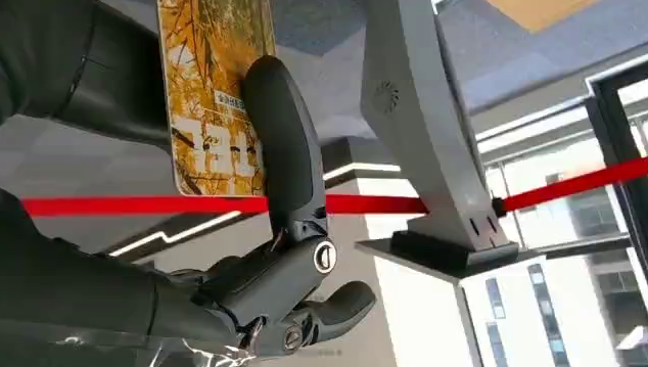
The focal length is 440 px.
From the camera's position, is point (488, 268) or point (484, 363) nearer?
point (488, 268)

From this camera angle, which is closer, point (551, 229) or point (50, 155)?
point (50, 155)

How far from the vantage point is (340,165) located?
3194 mm

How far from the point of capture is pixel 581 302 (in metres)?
3.320

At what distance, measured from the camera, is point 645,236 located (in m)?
2.846

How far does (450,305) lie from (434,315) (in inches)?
11.15

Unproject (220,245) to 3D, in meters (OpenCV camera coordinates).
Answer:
(-1.021, 0.608, 4.260)

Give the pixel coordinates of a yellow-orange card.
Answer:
(212,46)

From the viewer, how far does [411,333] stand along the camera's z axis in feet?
10.167

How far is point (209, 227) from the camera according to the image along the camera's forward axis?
4413 mm

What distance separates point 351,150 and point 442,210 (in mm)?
2042

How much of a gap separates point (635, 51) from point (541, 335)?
210.6 centimetres

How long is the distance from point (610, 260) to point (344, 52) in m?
2.522

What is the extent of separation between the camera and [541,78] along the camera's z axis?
9.373 feet

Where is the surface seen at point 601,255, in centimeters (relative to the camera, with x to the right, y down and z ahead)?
(195.2, 50.6, 324.5)

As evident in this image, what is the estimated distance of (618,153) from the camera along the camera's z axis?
2.977 metres

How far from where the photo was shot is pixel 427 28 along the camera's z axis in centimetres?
132.1

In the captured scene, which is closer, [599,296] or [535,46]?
[535,46]
